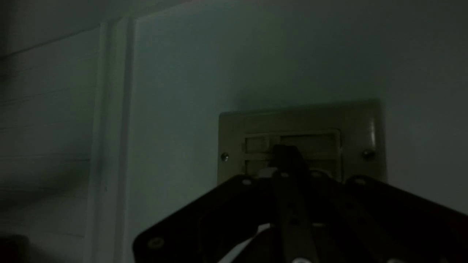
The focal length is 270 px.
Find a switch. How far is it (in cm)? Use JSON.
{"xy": [248, 124], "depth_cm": 19.4}
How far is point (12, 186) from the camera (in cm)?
38.1
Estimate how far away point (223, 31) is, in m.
0.265
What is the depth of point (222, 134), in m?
0.203
